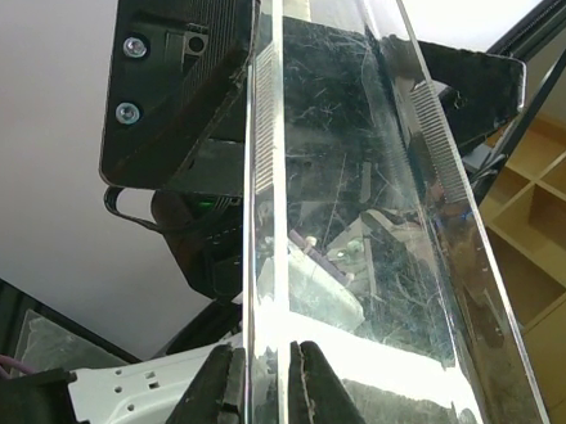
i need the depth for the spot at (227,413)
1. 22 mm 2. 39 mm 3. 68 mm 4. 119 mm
3

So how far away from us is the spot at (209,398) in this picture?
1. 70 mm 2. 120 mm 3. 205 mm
1

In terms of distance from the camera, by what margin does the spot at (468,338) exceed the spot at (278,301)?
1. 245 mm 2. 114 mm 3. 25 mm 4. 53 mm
4

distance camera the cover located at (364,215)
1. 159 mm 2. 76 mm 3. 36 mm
1

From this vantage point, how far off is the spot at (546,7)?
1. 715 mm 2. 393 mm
1

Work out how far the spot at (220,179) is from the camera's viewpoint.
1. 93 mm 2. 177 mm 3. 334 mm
2

